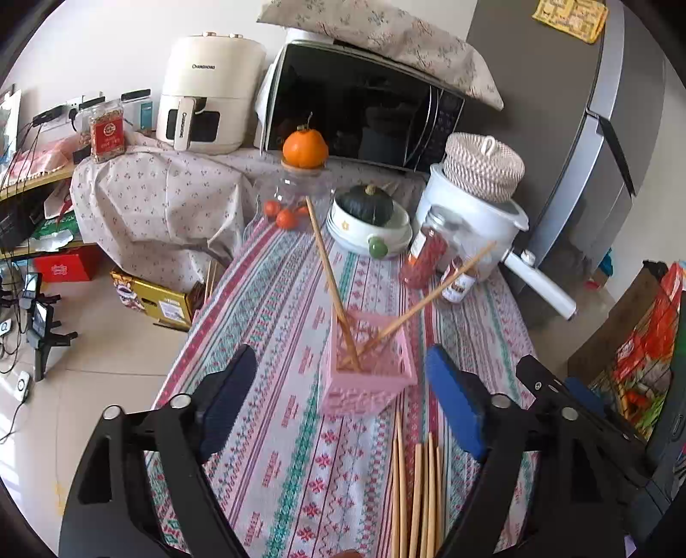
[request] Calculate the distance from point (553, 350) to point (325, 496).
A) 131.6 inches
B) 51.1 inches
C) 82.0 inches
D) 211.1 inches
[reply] B
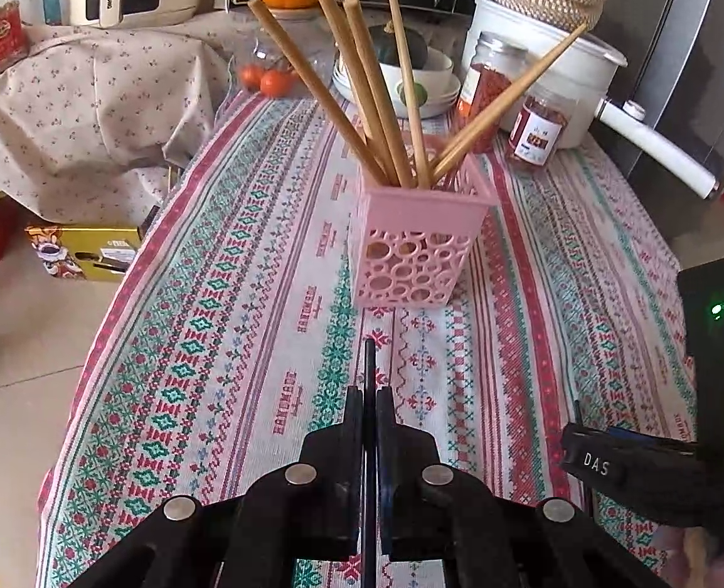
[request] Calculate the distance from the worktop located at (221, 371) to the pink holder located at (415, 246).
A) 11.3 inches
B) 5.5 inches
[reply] B
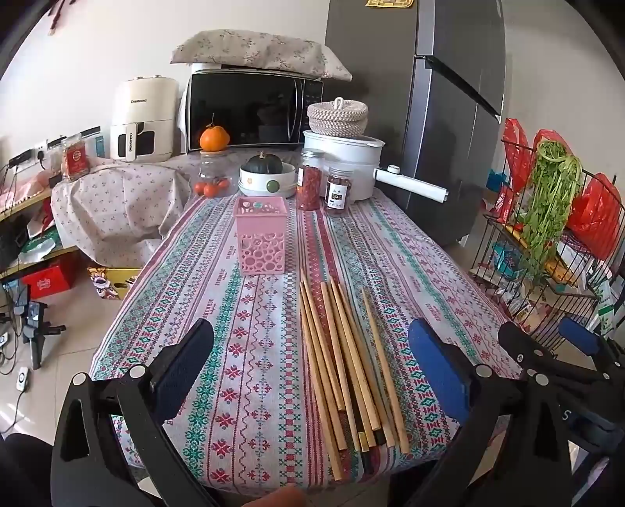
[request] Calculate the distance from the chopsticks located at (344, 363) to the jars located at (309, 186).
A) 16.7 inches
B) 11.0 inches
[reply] A
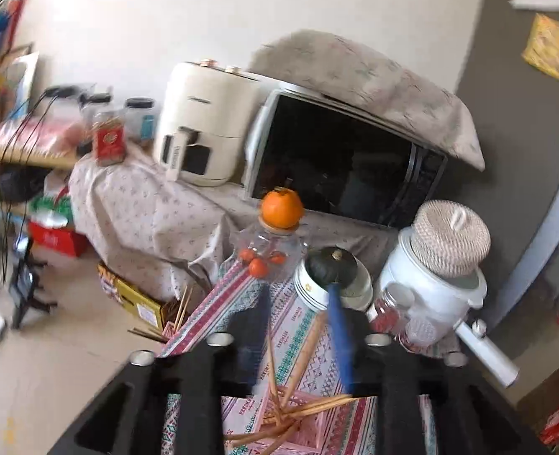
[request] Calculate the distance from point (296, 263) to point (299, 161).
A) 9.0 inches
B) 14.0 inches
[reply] A
